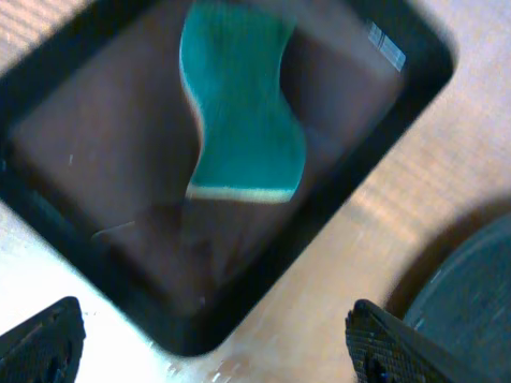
Prompt: how much sideways and how much vertical for the gripper to target the rectangular dark tray at (190, 334)
[A] left 0.02 m; up 0.10 m [B] left 0.02 m; down 0.10 m
Response: B

Prompt: Along the approach axis only, how far from the fingertips to the rectangular dark tray at (190, 334)?
[A] 0.24 m [B] 0.09 m [C] 0.14 m
Response: B

